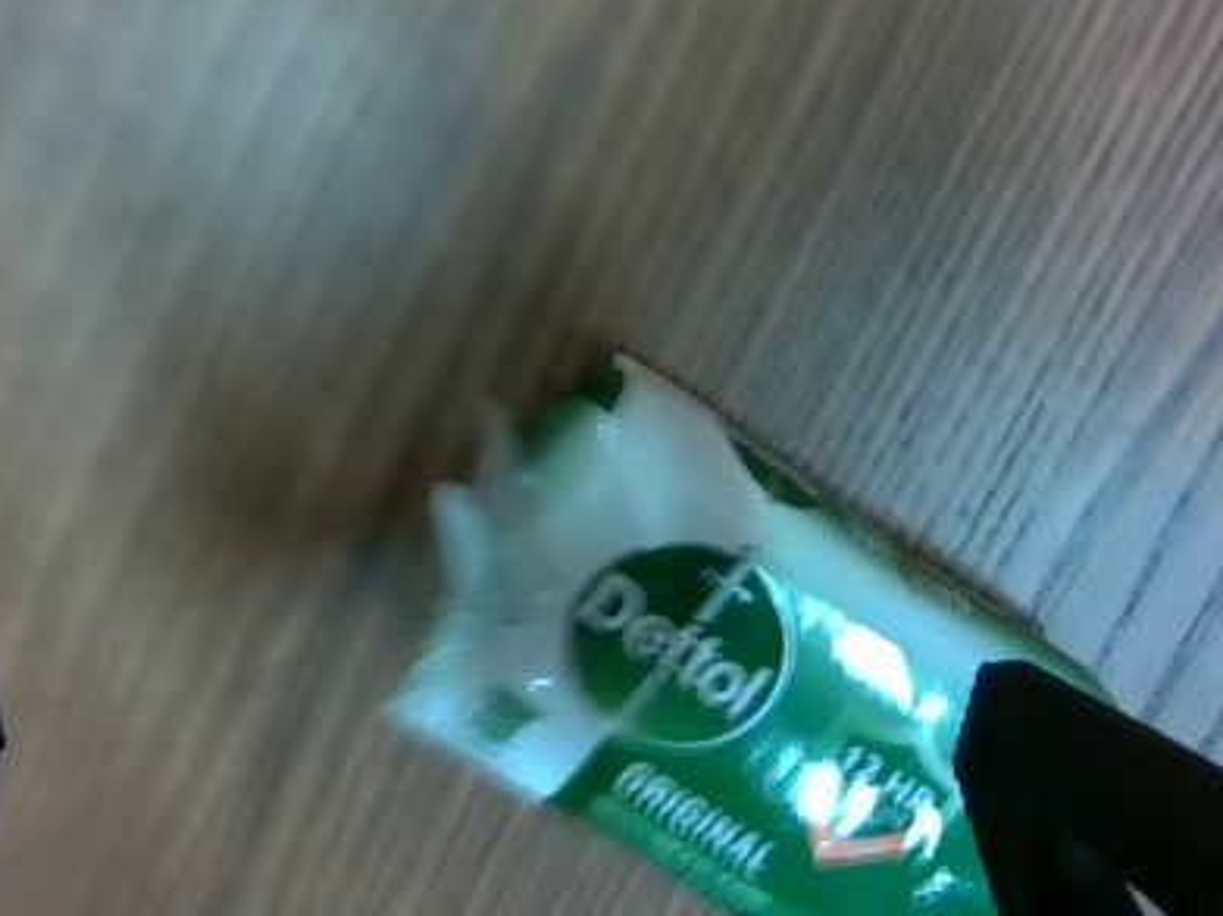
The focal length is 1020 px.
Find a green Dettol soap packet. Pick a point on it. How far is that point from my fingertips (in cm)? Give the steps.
Where the fingertips would meet: at (461, 721), depth ≈ 9.5 cm
Green Dettol soap packet: at (699, 664), depth ≈ 12.9 cm
Forward = object depth − fingertip depth = 12.9 − 9.5 = 3.4 cm
Right of the fingertips ≈ 3.0 cm
Down from the fingertips ≈ 0.5 cm
Total distance = √(forward² + right² + down²) = √(3.4² + 3.0² + 0.5²) = 4.6 cm
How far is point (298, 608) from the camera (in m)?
0.164
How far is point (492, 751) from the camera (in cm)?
13.5
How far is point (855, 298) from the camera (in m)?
0.150
